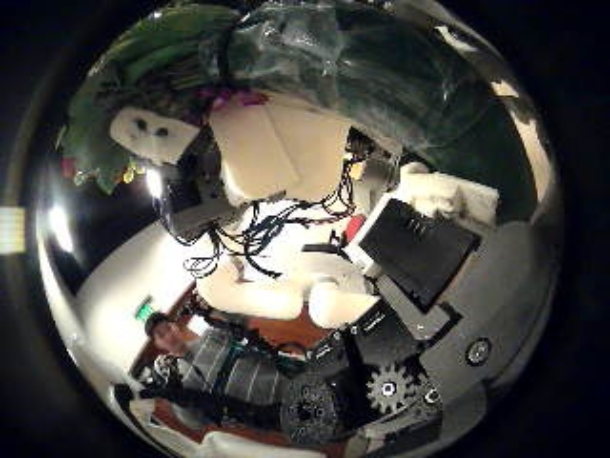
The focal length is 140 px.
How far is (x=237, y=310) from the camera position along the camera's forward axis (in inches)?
14.50

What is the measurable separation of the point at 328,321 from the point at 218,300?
309mm

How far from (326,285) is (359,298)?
9.8 cm

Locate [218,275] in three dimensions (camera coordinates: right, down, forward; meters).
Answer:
(-0.242, 0.149, 0.383)

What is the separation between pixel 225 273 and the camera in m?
0.397

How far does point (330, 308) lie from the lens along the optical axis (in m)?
0.317

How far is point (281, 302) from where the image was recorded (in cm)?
37.6

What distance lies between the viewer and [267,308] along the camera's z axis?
0.372 metres

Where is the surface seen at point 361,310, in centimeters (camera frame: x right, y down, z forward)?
(15.9, 22.2, 33.1)

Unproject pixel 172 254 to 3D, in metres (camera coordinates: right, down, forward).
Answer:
(-2.081, 0.479, 1.857)

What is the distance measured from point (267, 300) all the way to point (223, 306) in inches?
5.30

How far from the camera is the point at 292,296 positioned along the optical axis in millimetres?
384

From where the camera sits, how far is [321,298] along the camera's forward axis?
0.335 meters

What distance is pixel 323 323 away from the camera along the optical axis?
0.308 metres

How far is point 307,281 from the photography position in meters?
0.426

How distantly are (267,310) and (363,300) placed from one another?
0.263 meters

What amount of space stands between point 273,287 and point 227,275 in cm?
14.3
